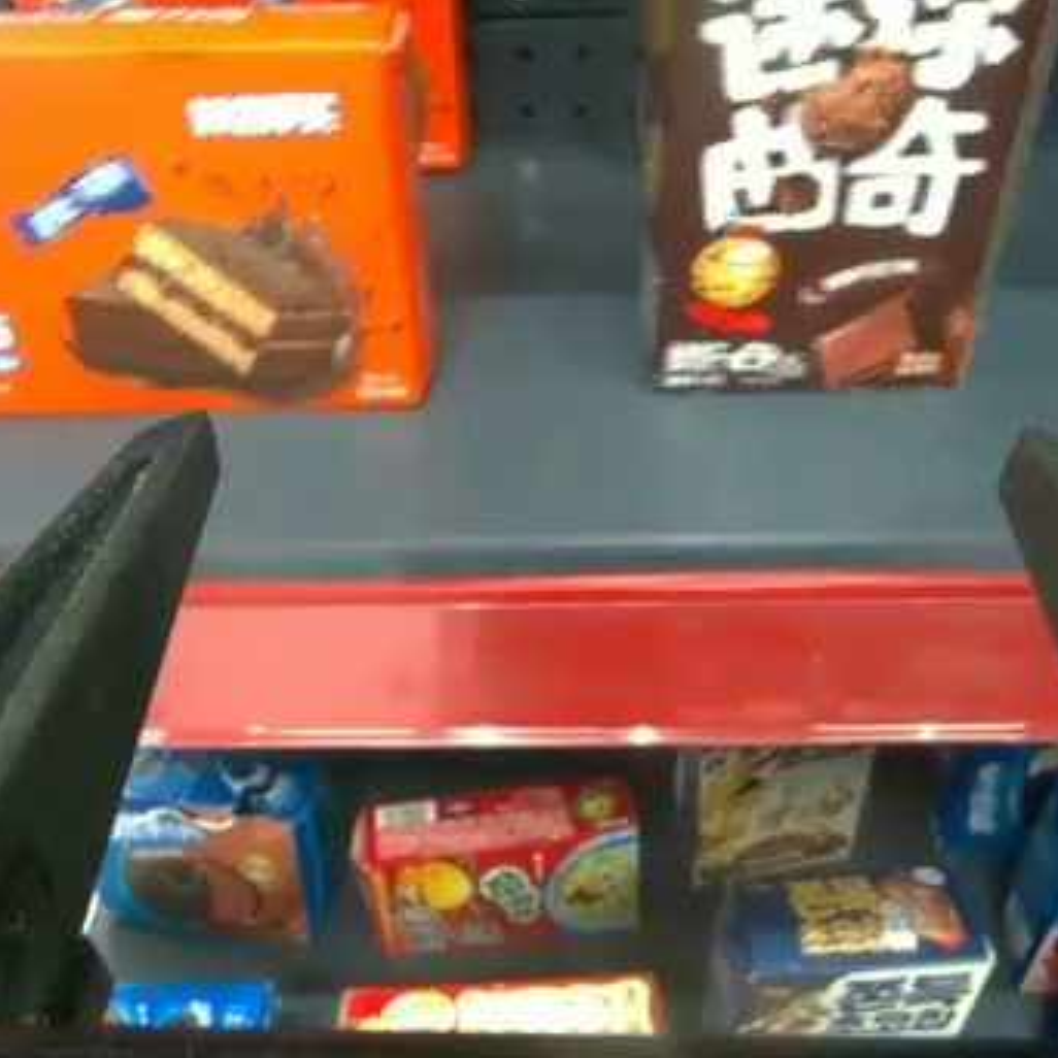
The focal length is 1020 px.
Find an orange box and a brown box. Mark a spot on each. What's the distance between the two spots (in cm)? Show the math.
Orange box: pixel (72, 208), depth ≈ 25.2 cm
Brown box: pixel (849, 63), depth ≈ 23.8 cm
Offset across the image ≈ 19.2 cm
Depth offset = 25.2 - 23.8 = 1.4 cm
Distance = sqrt(offset across the image^2 + depth offset^2) = sqrt(19.2^2 + 1.4^2) = 19.3 cm
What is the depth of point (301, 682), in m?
0.243
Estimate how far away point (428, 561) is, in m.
0.242
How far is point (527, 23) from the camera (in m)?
0.449
